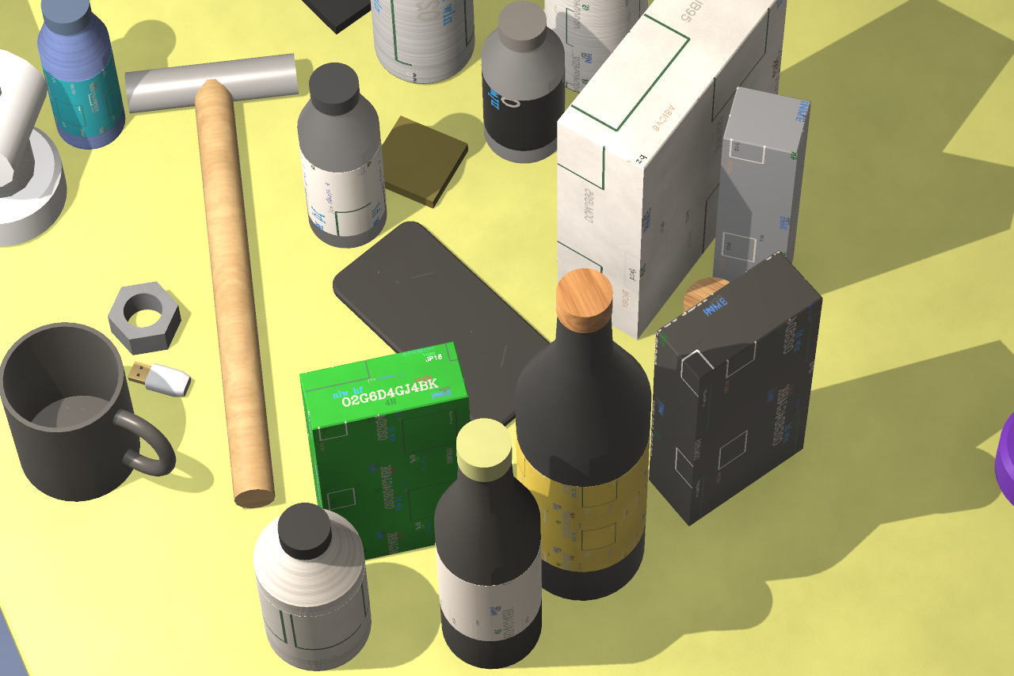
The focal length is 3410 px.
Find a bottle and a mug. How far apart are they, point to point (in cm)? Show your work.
Bottle: pixel (523, 85), depth ≈ 212.1 cm
Mug: pixel (75, 414), depth ≈ 210.6 cm
Difference across the image ≈ 34.4 cm
Depth difference = 212.1 - 210.6 = 1.5 cm
Distance = √(difference across the image² + depth difference²) = √(34.4² + 1.5²) = 34.4 cm
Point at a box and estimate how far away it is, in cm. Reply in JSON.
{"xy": [733, 387], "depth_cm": 194.5}
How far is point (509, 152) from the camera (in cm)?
218.8
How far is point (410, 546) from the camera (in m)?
2.06
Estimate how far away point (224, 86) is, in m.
2.20
